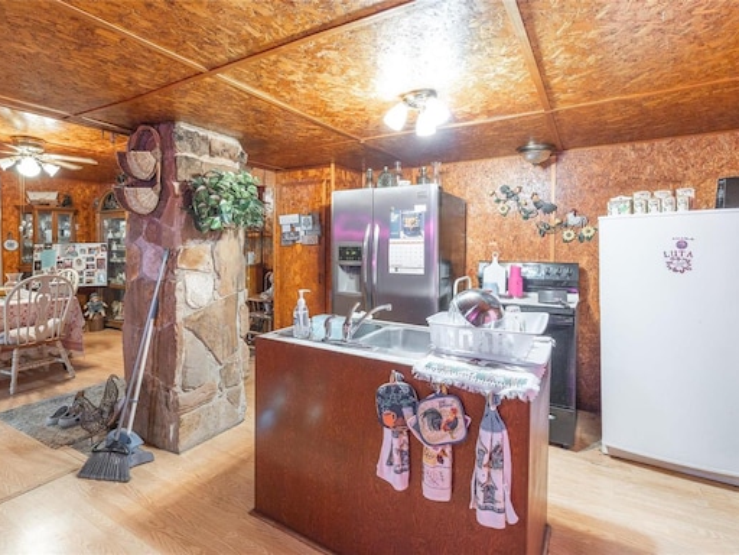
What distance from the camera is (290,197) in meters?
4.02

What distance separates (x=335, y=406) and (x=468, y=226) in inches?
96.8

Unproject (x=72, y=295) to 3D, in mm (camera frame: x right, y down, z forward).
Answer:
(-2732, 167, 3752)

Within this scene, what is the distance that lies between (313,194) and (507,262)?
182 cm

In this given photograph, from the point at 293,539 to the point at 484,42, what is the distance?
2.14 metres

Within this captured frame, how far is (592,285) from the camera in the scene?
3247 mm

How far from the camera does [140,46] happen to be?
5.08 feet

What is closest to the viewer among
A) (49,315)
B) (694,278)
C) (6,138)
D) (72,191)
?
(694,278)

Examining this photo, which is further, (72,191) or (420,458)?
(72,191)

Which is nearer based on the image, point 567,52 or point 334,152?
point 567,52

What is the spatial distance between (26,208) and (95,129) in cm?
378

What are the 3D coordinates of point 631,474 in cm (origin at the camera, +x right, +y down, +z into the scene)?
(148, 112, 243)

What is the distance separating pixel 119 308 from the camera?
6010mm

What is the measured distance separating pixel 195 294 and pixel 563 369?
2377 millimetres

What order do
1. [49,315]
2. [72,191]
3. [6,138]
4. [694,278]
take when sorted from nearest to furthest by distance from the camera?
[694,278] → [6,138] → [49,315] → [72,191]

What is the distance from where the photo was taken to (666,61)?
5.75 ft

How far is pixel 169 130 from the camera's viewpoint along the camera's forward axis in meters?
2.46

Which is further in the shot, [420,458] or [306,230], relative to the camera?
[306,230]

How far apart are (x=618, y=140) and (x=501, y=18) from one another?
2.09 m

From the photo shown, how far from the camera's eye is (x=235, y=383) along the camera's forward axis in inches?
115

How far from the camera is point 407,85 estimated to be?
2.00m

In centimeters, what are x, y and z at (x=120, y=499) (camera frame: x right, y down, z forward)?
(-124, 110, 203)

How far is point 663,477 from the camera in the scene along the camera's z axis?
7.88ft
